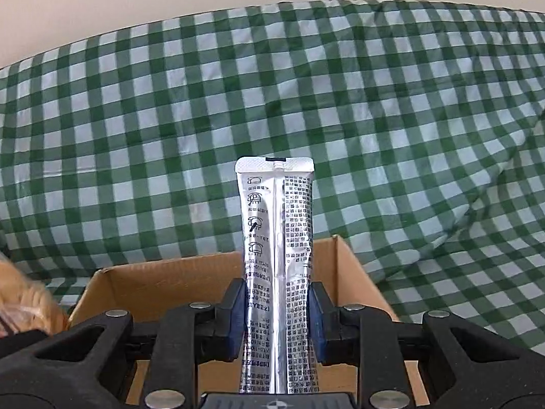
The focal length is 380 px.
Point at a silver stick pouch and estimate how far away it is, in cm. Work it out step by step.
Position in the image: (276, 255)
Endpoints: (244, 276), (310, 274)
Apparent size = √((310 - 244)² + (276 - 274)²) = 66 px
Actual size ≈ 2.2 cm
Distance = focal length × actual size / apparent size = 380 × 2.2 / 66 = 12.7 cm
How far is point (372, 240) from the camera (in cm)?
58.7
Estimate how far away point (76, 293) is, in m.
0.585
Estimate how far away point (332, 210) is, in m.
0.636
